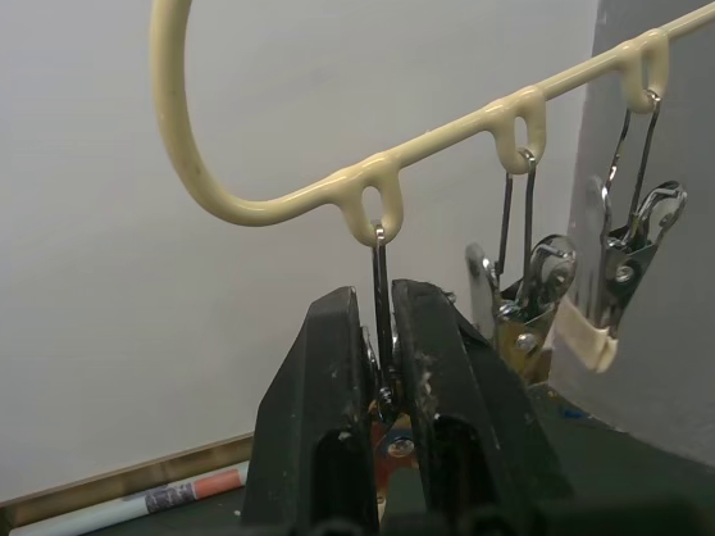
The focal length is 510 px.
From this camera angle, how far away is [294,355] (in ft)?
0.267

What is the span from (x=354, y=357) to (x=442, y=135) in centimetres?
7.8

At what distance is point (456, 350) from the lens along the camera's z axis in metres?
0.076

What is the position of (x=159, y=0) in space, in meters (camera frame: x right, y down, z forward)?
(-0.034, -0.047, 0.086)

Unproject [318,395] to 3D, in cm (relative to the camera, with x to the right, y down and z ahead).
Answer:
(-0.6, 1.8, 7.1)

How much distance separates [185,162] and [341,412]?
58mm

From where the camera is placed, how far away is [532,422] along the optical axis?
0.068 metres

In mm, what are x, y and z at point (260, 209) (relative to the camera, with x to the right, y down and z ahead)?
(-21, -13, 110)

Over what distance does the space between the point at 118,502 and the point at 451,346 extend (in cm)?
105.1

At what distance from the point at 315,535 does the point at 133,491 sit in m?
1.075

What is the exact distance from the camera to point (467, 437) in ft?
0.213

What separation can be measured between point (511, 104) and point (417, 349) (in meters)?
0.101

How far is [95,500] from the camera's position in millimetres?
937

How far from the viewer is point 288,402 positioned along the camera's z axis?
0.073 metres

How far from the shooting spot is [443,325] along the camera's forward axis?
0.272 ft

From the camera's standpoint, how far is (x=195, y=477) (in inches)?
38.12

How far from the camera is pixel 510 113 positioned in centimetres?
14.8
